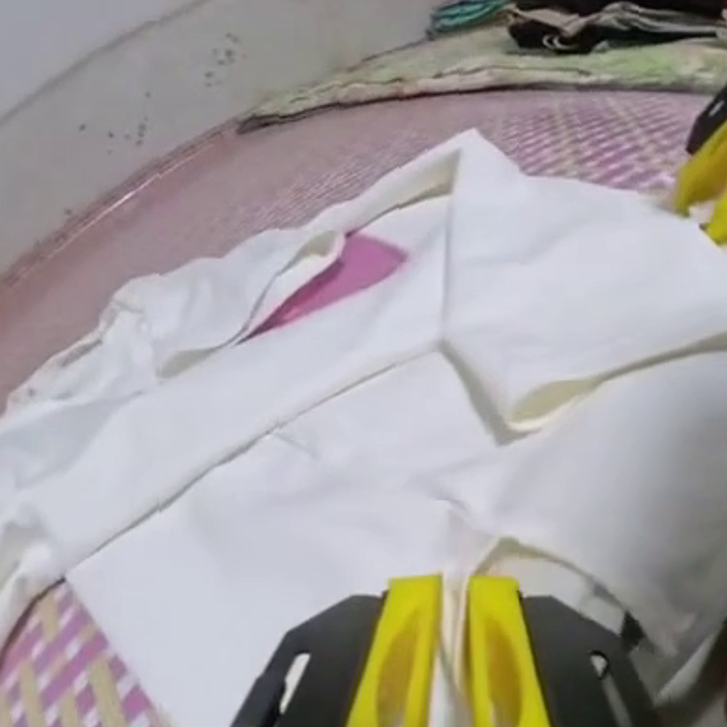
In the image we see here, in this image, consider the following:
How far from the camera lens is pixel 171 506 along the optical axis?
26.0cm

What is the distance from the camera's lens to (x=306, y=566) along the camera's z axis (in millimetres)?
198

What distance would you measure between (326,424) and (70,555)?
162 millimetres

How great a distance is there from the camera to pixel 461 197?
363 millimetres

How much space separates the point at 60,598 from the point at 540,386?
0.28 metres

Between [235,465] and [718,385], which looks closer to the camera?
[718,385]

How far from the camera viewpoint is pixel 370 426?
9.55 inches

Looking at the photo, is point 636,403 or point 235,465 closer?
point 636,403

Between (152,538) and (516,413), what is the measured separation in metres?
0.18

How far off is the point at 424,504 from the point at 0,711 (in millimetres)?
267

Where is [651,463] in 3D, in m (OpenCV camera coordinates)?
(0.104, 0.031, 0.173)

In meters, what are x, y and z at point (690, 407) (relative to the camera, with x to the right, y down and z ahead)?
(0.125, 0.009, 0.183)

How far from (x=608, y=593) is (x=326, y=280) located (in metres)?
0.29

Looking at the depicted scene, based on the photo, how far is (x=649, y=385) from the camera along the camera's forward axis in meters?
0.19

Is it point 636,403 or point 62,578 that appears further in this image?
point 62,578

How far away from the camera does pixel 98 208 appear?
1681 mm

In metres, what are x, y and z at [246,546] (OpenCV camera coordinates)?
(-0.053, 0.075, 0.220)

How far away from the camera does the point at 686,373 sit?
191mm

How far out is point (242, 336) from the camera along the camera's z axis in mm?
367

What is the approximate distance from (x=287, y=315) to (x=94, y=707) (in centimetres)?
26.0

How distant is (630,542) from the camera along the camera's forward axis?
15.8 centimetres
